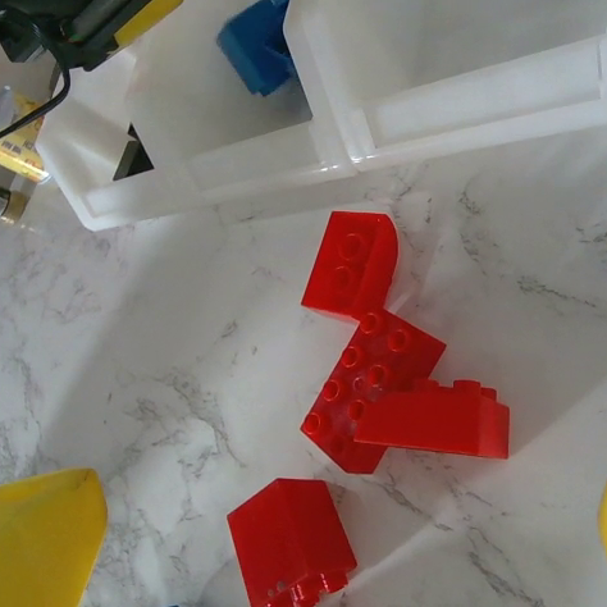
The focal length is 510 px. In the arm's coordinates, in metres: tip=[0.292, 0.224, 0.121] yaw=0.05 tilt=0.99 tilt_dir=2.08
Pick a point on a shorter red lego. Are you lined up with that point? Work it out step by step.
Shorter red lego: pixel (461, 418)
Spot straight below the gripper: (528, 511)
Error right in the picture ~ -0.009 m
Error up in the picture ~ 0.027 m
Picture right, in the arm's axes = (cos(yaw), sin(yaw)) = (cos(0.05), sin(0.05)) = (0.999, 0.050)
Picture up, in the arm's axes = (-sin(yaw), cos(yaw)) = (-0.050, 0.999)
Move = error right * picture right + error up * picture up = -0.009 * (0.999, 0.050) + 0.027 * (-0.050, 0.999) = (-0.010, 0.027) m
New position = tip + move = (0.292, 0.224) + (-0.010, 0.027) = (0.282, 0.251) m
Distance to move = sqrt((-0.010)**2 + 0.027**2) = 0.029 m
Lined up (within 0.02 m)? 0.029 >= 0.02, so no
